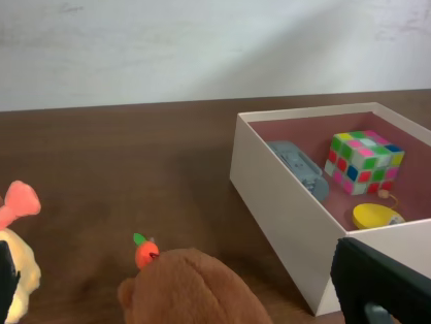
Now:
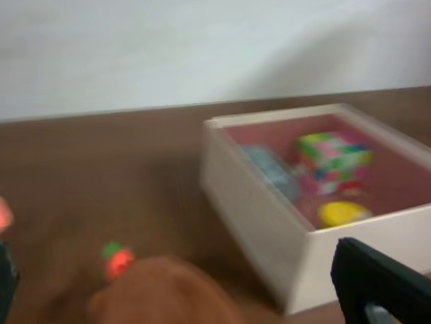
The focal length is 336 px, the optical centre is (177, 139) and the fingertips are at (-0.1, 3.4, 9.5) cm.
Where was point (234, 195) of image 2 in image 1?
[262, 191]
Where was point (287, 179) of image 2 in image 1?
[315, 177]
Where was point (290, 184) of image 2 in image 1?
[318, 183]
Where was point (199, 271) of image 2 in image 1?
[225, 266]
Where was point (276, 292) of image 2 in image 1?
[307, 291]
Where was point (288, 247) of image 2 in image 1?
[319, 247]
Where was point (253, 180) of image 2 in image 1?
[284, 176]
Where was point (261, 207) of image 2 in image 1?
[291, 205]
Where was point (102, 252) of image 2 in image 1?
[131, 240]
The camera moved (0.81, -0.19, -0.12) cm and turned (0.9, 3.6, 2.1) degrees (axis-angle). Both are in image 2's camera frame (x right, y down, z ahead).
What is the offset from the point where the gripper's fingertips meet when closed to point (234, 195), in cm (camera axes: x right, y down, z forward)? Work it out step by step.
Same point in image 1: (262, 191)
Lens distortion: small
Without the rotation = (262, 191) rotated by (-0.9, -3.6, -2.1) degrees = (242, 193)
Parallax in x = 242 - 234 = 8 px, too small to triangulate
Depth: about 34.2 cm
Right of the camera = (x - centre x) * depth / focal length = (234 - 177) * 34.2 / 336 = 5.8 cm
Down from the camera = (y - centre y) * depth / focal length = (195 - 139) * 34.2 / 336 = 5.7 cm
Offset = (right, down, depth) - fingertips = (5.8, 5.7, 34.2) - (-0.1, 3.4, 9.5) = (5.9, 2.3, 24.7) cm
Between the fingers? no
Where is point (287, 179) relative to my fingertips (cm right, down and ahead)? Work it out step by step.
Same point in image 1: (315, 177)
Lens distortion: small
Without the rotation = (315, 177) rotated by (-0.9, -3.6, -2.1) degrees = (292, 177)
Parallax in x = 292 - 287 = 5 px, too small to triangulate
Depth: about 33.2 cm
Right of the camera = (x - centre x) * depth / focal length = (287 - 177) * 33.2 / 336 = 10.9 cm
Down from the camera = (y - centre y) * depth / focal length = (179 - 139) * 33.2 / 336 = 4.0 cm
Offset = (right, down, depth) - fingertips = (10.9, 4.0, 33.2) - (-0.1, 3.4, 9.5) = (11.0, 0.6, 23.7) cm
Between the fingers? no
